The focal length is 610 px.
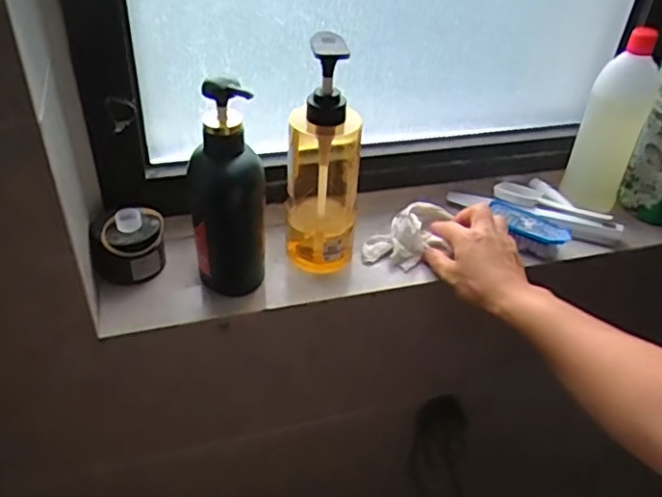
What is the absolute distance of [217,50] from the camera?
1.860 feet

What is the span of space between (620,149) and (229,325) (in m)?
0.56

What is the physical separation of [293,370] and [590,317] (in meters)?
0.30

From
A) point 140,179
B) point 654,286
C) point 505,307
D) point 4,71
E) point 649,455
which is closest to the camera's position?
point 4,71

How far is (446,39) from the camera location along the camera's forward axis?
2.006 feet

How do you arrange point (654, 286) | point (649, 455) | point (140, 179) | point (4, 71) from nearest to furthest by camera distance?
point (4, 71), point (649, 455), point (140, 179), point (654, 286)

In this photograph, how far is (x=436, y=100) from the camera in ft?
2.24

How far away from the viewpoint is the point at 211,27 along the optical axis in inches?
21.71

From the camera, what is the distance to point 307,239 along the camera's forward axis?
0.61 metres

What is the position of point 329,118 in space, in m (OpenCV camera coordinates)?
(-0.001, -0.114, 0.541)

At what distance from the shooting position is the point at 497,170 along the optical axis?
2.415ft

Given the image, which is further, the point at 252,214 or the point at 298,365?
the point at 298,365

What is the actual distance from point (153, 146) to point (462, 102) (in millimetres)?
337

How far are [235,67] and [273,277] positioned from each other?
8.17 inches

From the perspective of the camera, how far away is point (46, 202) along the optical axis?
44.2 centimetres

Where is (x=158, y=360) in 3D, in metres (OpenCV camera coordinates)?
(-0.166, 0.108, 0.587)

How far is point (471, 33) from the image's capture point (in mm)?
608

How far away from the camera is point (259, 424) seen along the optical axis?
2.296ft

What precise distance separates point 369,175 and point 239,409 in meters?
0.29

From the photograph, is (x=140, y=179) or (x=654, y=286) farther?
(x=654, y=286)

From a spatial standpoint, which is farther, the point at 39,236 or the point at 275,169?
the point at 275,169

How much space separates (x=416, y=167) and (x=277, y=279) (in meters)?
0.21

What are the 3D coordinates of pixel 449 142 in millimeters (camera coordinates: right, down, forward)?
(137, -122, 704)
